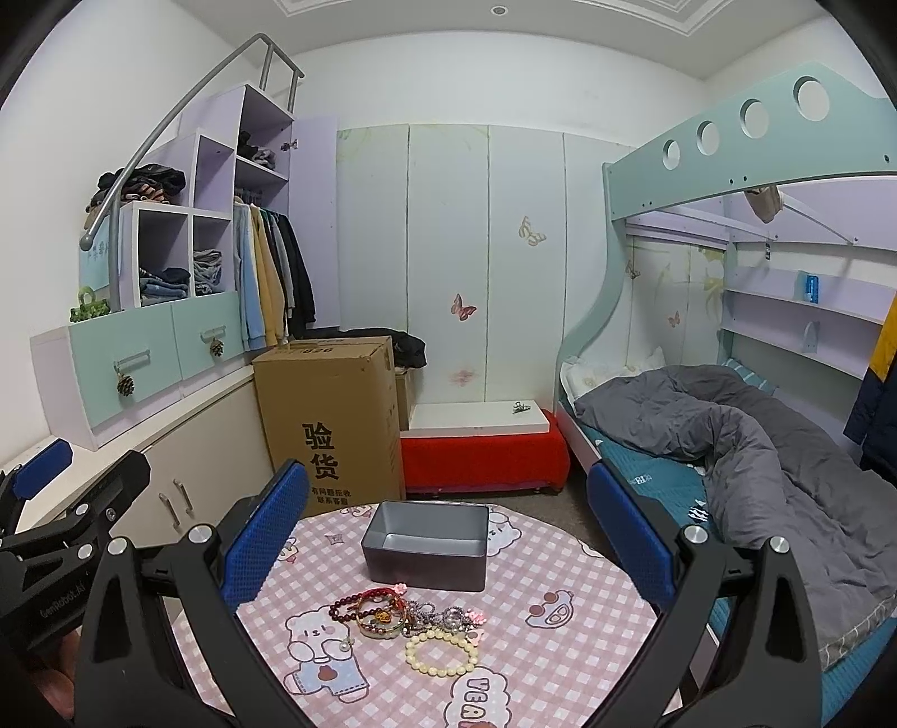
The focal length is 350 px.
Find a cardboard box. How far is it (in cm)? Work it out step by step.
Pixel: (406, 377)
Opposite edges: (406, 368), (406, 430)
Size in the image = 430 − 368 = 62 px
Real size ≈ 27.5 cm
Depth = focal length × real size / size in the image = 350 × 27.5 / 62 = 155.2 cm
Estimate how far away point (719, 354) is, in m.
1.702
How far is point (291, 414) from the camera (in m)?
1.077
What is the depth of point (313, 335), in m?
1.608
